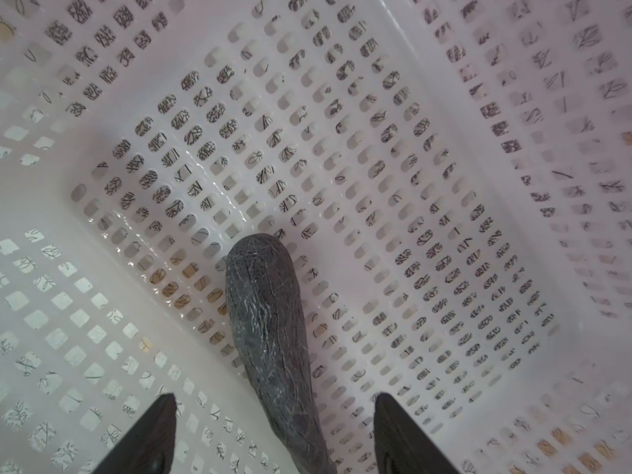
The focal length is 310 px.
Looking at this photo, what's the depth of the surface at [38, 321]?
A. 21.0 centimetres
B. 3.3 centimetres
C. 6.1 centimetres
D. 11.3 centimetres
D
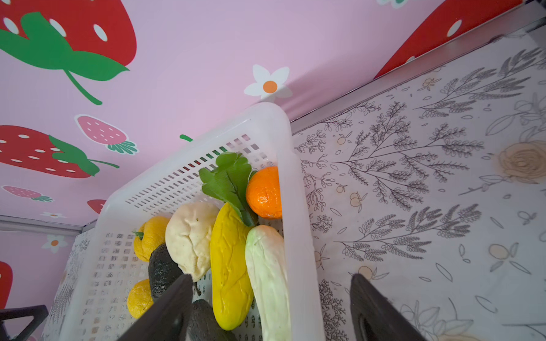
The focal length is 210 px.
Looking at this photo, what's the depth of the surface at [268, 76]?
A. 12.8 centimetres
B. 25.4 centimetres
B
